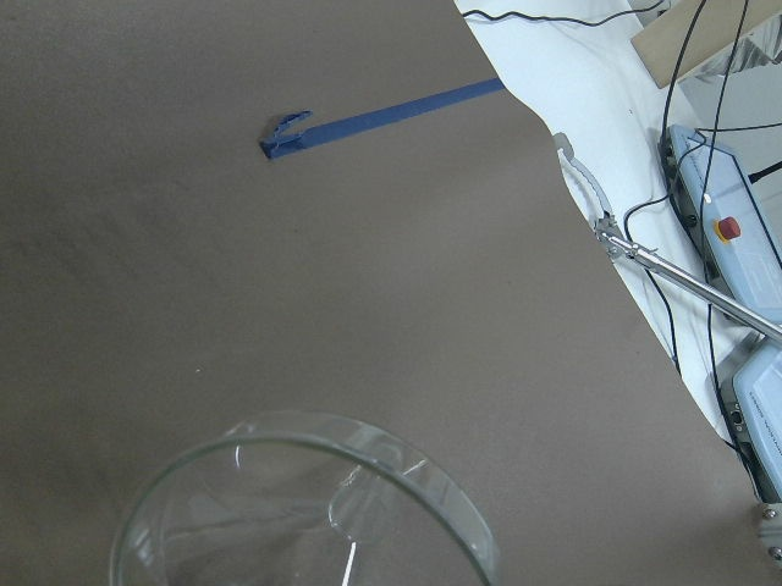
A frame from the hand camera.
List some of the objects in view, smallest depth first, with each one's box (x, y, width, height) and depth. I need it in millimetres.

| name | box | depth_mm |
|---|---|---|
| blue tape strip | [260, 78, 245, 81] | 276 |
| metal clamp rod | [596, 226, 186, 117] | 602 |
| wooden board | [632, 0, 150, 88] | 879 |

